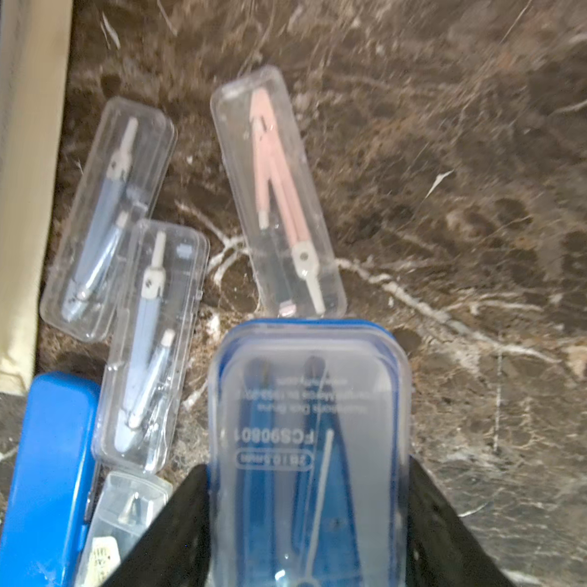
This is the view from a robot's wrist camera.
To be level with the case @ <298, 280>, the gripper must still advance 4.1 inches.
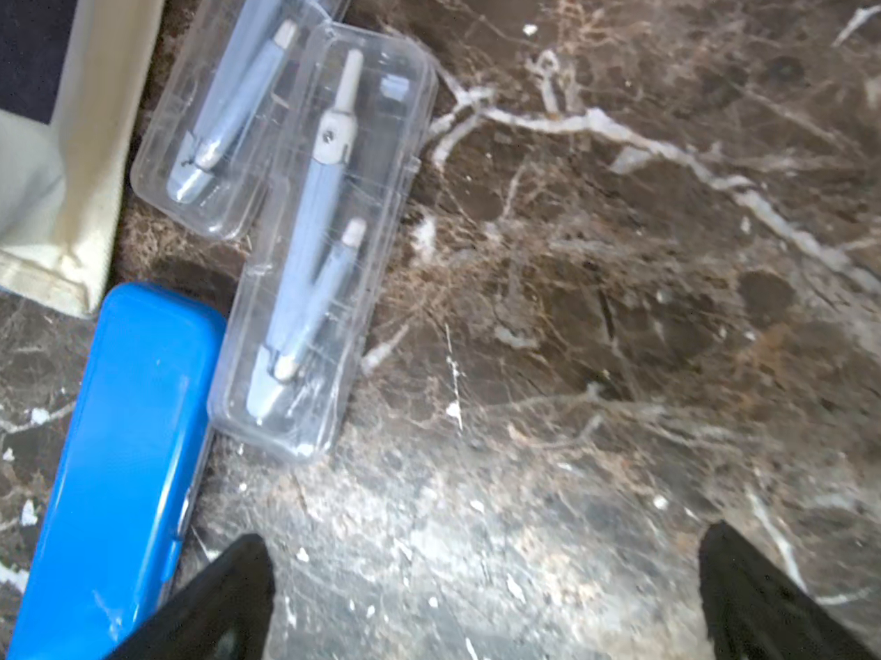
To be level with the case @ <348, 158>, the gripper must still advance 4.0 inches.
